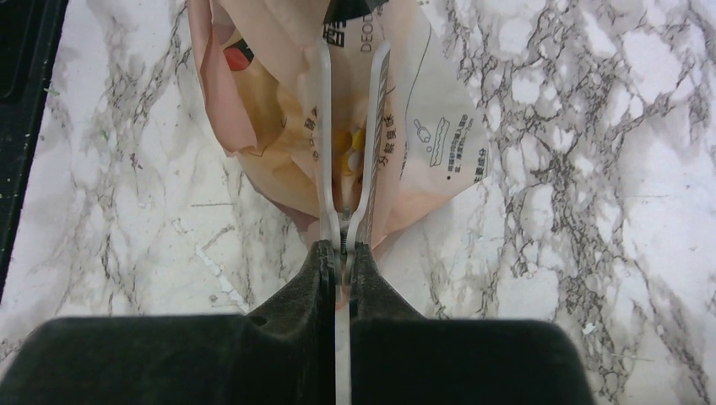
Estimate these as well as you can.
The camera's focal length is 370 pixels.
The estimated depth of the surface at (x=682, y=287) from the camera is 24.5 centimeters.
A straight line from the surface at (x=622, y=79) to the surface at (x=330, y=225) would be 26.4 centimeters long.
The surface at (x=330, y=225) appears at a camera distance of 14.2 centimeters.
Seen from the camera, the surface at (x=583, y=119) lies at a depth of 26.6 centimeters.
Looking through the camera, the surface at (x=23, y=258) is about 25.4 centimeters away.
